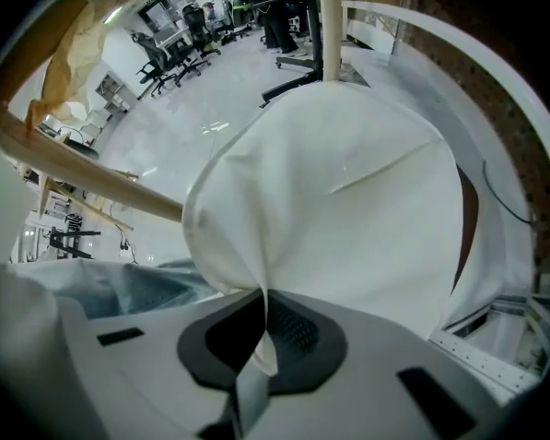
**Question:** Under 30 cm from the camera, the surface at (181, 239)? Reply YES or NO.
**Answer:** NO

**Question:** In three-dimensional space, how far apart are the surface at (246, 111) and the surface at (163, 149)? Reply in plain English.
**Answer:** The distance is about 74.6 cm.

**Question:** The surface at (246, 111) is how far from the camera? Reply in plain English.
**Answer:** 80.7 cm or so.

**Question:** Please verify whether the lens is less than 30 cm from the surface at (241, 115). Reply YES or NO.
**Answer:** NO

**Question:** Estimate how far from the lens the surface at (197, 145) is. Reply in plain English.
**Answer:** 81.6 cm, roughly.

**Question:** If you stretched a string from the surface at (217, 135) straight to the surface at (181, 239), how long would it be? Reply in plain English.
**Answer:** Approximately 70.0 cm.

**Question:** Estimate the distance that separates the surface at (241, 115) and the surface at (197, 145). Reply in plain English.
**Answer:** ~36.3 cm

